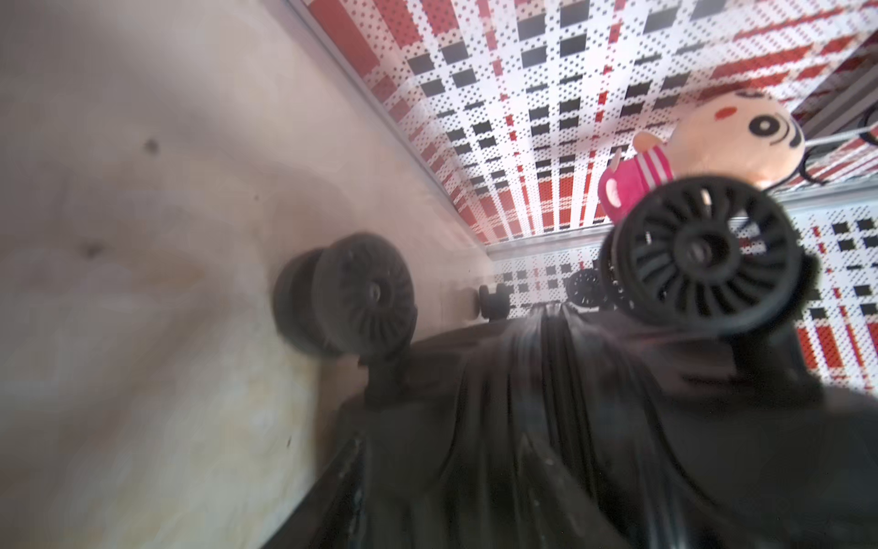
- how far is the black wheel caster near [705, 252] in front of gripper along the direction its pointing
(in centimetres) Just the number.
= 3.5
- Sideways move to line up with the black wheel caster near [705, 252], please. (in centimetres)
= right: 9.0
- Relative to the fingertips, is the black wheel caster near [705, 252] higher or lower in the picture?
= higher
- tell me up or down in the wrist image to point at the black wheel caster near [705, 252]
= up
